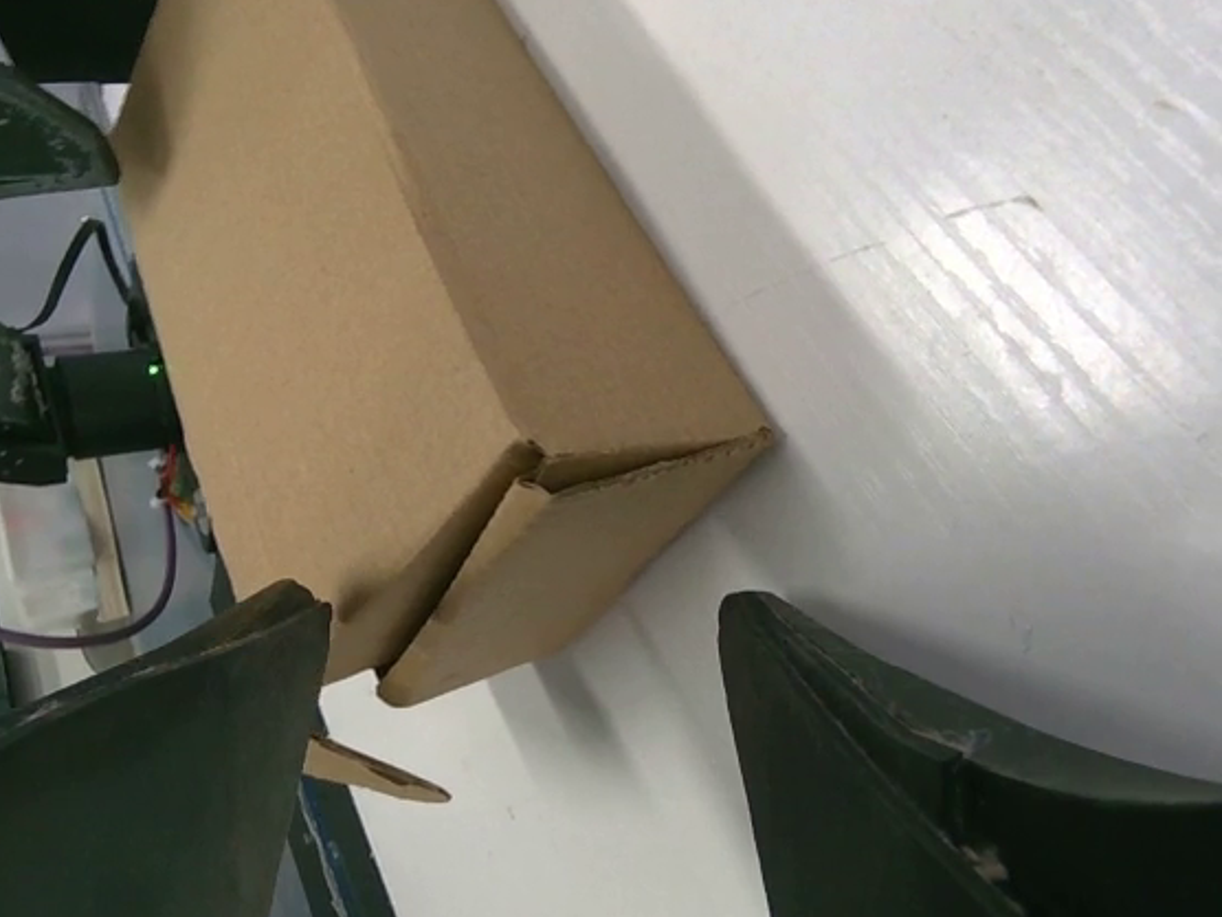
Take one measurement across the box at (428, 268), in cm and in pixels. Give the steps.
Physical size ≈ 11.3 cm
Edge pixels: (184, 428), (597, 159)
Size in the image = √((597 − 184)² + (428 − 159)²) = 493 px
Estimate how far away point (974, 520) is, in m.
0.129
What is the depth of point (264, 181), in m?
0.178
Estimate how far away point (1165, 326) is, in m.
0.105
